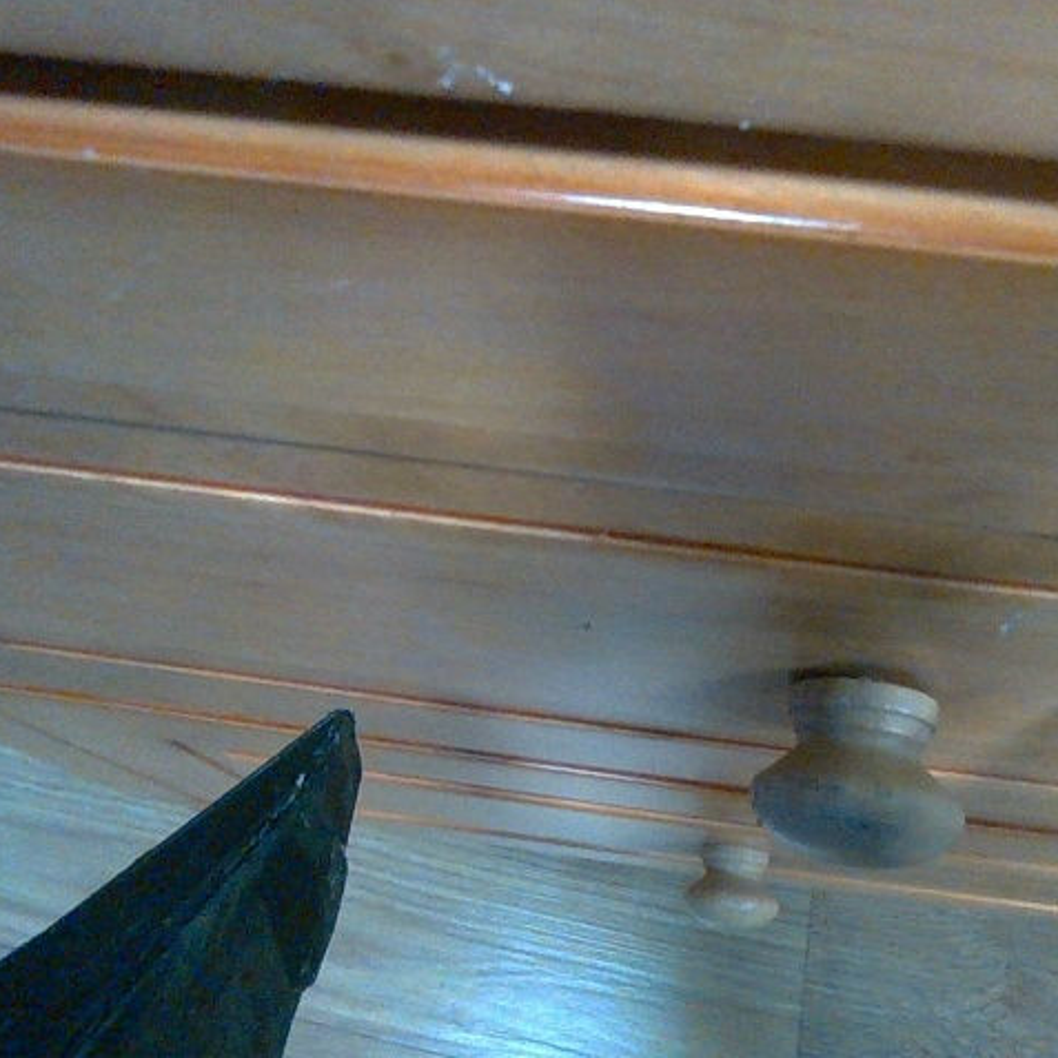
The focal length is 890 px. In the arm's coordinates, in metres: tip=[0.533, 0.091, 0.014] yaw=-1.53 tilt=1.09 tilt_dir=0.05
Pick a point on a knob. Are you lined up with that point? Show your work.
Knob: pixel (859, 770)
Going straight down, the gripper lands at: (663, 1001)
Offset right in the image: about 0.017 m
Offset up in the image: about -0.004 m
Image right, in the arm's axes = (cos(yaw), sin(yaw)) = (cos(-1.53), sin(-1.53)) = (0.041, -0.999)
Image up, in the arm's axes = (-sin(yaw), cos(yaw)) = (0.999, 0.041)
Move = offset right * image right + offset up * image up = 0.017 * (0.041, -0.999) + (-0.004) * (0.999, 0.041) = (-0.003, -0.017) m
Target = tip + move = (0.533, 0.091) + (-0.003, -0.017) = (0.530, 0.074) m
Distance to move = sqrt((-0.003)^2 + (-0.017)^2) = 0.017 m
Lined up (within 0.02 m)? 0.017 < 0.02, so yes
